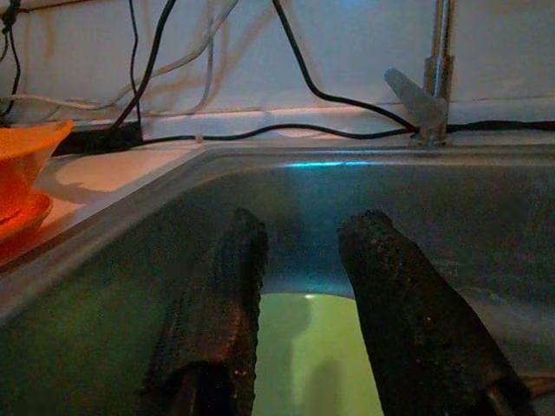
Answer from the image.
(1) How far away from the viewer does point (424, 159) sit? In cm, please.
Solution: Roughly 34.0 centimeters.
(2) Estimate how far from the lens point (94, 217) is. In cm, please.
Solution: Roughly 27.2 centimeters.
(3) What's the camera's distance to point (257, 25)? In cm, please.
Solution: Roughly 40.7 centimeters.
